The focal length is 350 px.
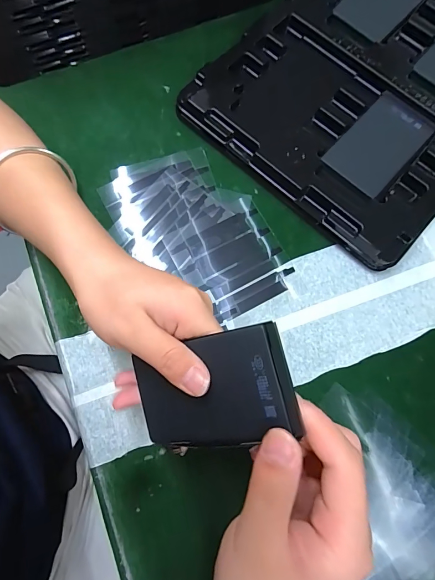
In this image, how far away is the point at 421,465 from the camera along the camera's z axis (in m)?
0.254

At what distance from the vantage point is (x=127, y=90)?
0.311m

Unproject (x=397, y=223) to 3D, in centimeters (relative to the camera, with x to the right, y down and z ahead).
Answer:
(13.2, -4.9, 27.4)

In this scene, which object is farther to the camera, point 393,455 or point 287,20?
point 287,20

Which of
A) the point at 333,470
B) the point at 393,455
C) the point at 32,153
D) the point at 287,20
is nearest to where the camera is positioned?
the point at 333,470

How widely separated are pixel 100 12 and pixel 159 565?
41.7cm

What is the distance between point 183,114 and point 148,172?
0.056 m

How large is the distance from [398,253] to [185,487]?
0.752ft

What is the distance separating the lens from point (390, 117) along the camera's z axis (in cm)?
30.7

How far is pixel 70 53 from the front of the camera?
30.3cm

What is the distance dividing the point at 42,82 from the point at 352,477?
0.377 meters

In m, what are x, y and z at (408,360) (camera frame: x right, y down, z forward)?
(0.140, 0.052, 0.272)

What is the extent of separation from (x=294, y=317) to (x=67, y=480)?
0.315 m

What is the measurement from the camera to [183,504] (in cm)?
23.4

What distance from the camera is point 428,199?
0.283 meters

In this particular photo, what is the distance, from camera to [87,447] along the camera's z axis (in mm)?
238

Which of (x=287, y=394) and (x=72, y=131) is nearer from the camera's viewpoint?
(x=287, y=394)

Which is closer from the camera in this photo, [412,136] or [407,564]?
[407,564]

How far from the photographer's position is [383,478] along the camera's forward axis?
24.9 centimetres

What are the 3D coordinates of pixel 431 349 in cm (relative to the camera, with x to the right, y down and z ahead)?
(15.8, 4.5, 27.6)

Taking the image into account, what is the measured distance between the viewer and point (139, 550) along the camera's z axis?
0.740 ft

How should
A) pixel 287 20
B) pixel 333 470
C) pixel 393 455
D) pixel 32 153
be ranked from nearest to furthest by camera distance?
pixel 333 470
pixel 32 153
pixel 393 455
pixel 287 20

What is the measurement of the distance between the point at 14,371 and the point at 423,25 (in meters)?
0.544
